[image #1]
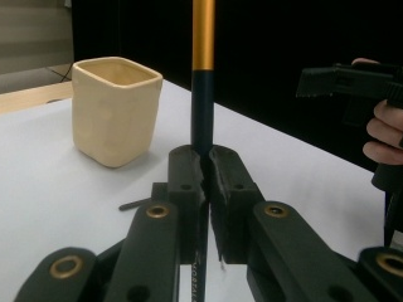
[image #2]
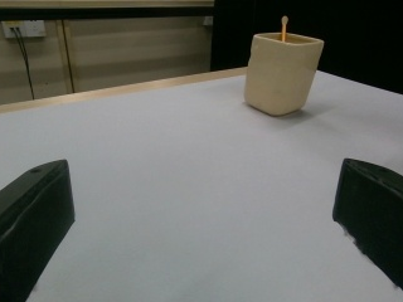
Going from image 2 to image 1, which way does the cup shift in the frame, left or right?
Left.

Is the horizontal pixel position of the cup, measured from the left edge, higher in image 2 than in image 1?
Yes.

